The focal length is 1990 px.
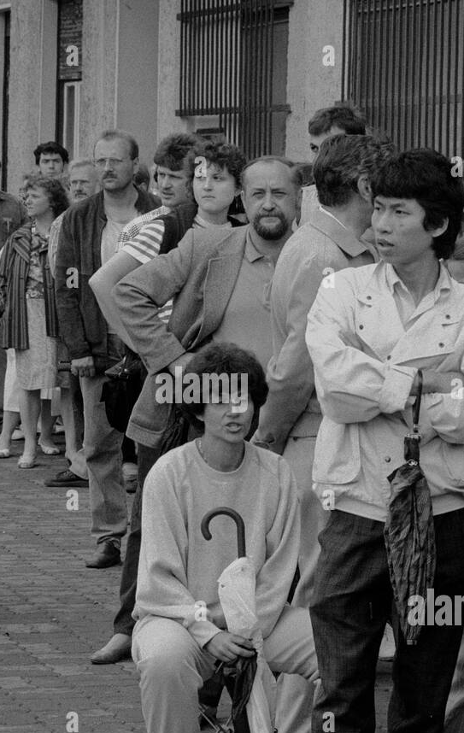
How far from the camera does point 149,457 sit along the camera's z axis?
7965mm

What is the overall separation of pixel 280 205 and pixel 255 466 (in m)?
1.32

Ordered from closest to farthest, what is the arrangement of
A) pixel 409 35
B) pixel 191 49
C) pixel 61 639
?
pixel 61 639
pixel 409 35
pixel 191 49

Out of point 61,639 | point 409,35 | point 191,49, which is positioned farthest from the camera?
point 191,49

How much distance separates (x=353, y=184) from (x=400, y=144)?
285 inches

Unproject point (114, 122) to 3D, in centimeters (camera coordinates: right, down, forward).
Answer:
(-114, -237, 1943)

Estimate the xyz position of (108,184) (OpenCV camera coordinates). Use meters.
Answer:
(-0.68, -0.99, 10.91)

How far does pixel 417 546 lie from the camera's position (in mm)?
5378

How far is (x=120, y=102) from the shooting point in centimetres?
1939

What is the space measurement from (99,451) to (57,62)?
11.7m

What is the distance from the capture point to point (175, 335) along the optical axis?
7.67 meters

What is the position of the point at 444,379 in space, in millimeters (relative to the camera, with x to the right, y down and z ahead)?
(594, 37, 5578)

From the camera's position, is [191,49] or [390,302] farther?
[191,49]

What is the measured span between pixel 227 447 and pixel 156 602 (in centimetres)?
55

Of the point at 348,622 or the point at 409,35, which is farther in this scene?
the point at 409,35

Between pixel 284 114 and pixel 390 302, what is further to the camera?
pixel 284 114

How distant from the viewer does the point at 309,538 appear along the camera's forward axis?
6.86 m

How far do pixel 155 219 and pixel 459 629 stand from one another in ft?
11.0

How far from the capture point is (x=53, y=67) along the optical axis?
2166 centimetres

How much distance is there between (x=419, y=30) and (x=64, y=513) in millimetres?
4016

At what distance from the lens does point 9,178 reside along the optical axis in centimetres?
2322

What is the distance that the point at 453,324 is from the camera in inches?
221

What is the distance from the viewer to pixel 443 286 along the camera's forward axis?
18.6ft
